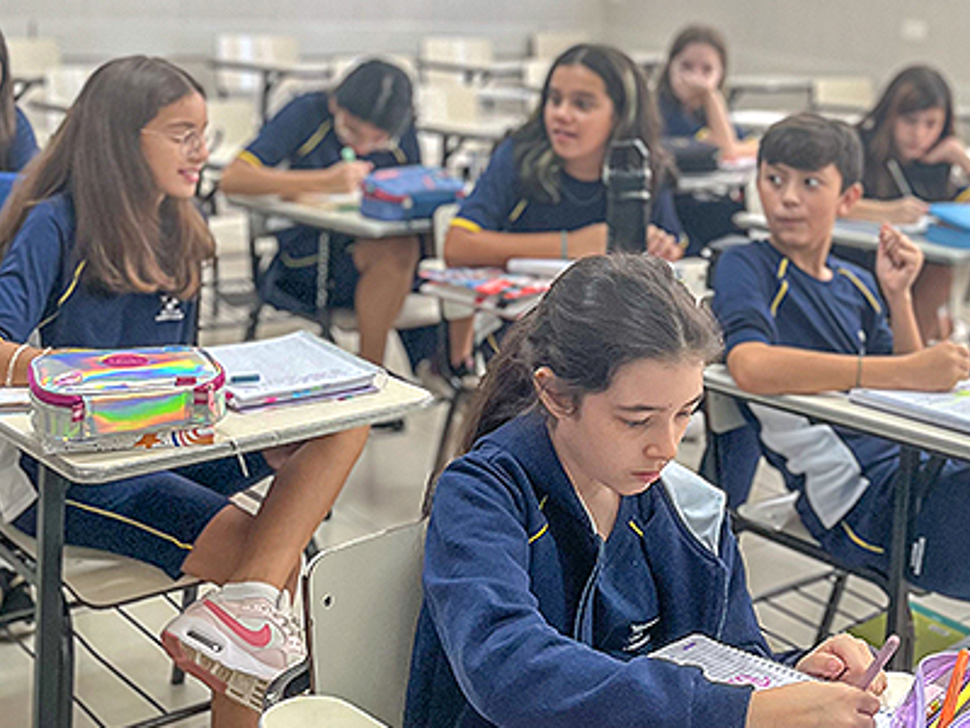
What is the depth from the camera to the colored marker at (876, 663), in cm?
125.7
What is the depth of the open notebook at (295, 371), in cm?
212.3
